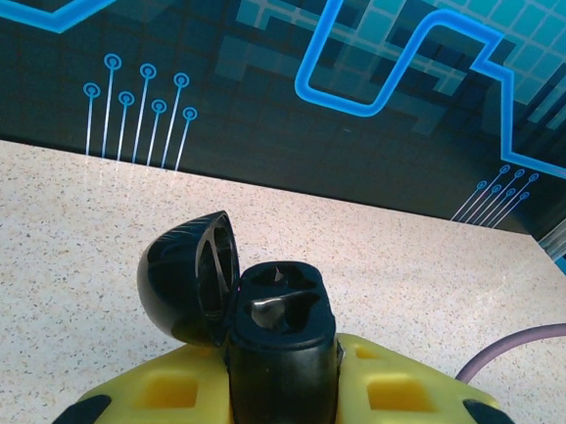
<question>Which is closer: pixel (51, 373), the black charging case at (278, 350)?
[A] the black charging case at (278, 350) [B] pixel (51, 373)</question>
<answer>A</answer>
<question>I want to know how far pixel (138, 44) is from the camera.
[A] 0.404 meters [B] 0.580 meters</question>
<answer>A</answer>
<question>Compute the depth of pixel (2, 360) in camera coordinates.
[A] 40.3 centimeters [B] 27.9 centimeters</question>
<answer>B</answer>
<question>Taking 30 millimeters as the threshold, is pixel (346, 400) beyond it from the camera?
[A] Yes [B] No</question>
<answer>A</answer>
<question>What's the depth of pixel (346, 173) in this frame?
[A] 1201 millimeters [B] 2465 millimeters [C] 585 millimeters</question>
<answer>C</answer>
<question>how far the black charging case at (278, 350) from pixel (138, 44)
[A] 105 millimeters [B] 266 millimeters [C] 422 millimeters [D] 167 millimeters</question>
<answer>C</answer>
